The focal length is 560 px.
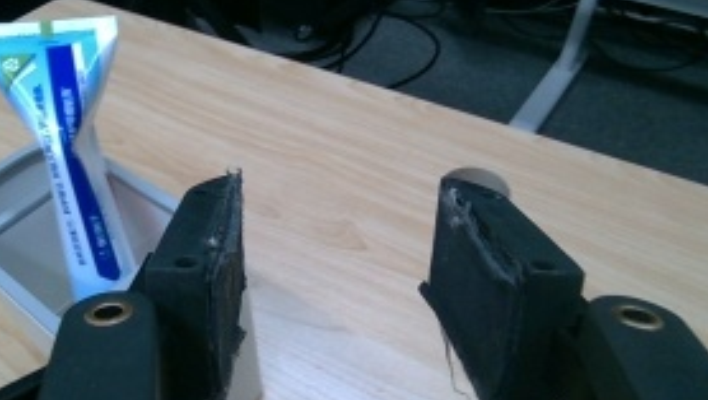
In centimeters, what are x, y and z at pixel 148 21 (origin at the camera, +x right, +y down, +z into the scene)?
(-22.7, -19.7, 59.1)

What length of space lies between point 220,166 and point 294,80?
0.424ft

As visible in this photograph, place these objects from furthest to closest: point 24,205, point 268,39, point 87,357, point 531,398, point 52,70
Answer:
point 268,39
point 24,205
point 52,70
point 531,398
point 87,357

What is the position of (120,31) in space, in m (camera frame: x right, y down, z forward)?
(-0.251, -0.181, 0.572)

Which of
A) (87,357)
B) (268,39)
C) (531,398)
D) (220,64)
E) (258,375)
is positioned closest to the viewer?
(87,357)

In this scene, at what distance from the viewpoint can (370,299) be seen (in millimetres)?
347

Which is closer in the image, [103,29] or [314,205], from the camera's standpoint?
[103,29]

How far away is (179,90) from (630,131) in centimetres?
128.5

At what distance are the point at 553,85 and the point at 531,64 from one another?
14.3cm

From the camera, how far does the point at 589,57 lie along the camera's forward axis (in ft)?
5.55

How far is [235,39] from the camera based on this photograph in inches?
60.95

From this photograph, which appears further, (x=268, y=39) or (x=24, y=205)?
(x=268, y=39)

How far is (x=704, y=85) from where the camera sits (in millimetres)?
1606

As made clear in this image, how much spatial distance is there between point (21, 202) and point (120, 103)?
0.866 ft

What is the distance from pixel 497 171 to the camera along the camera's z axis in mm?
431

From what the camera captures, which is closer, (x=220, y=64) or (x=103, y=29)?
(x=103, y=29)

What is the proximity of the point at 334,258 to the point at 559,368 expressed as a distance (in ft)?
0.96

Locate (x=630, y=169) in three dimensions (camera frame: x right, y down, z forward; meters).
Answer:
(0.204, -0.023, 0.436)

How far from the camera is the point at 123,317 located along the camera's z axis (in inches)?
2.61

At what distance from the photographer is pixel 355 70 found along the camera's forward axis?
163.2 cm

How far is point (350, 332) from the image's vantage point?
0.33 meters

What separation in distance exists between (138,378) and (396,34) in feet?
5.94

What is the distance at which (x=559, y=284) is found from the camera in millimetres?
76
